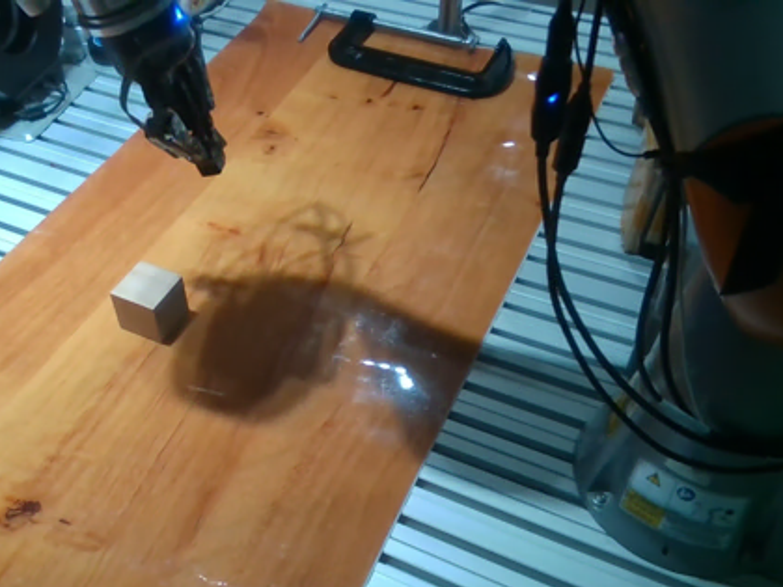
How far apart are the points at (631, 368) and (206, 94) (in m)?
0.467
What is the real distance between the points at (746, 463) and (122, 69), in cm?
60.6
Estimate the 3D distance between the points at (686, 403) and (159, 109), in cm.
50.5
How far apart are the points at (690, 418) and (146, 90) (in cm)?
52.8
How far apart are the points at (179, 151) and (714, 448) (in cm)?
52.6
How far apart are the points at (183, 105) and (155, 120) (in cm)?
3.7
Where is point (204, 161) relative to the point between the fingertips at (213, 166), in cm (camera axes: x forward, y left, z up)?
-2.9, 0.5, 0.0
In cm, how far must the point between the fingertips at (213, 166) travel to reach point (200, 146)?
4.1
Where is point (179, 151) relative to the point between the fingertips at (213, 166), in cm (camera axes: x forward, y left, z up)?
-5.6, 2.4, 0.3
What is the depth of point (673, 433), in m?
0.685
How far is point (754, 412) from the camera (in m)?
0.651
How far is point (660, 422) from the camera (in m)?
0.692
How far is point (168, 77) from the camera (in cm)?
76.3
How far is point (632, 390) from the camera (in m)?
0.719
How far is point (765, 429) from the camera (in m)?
0.650
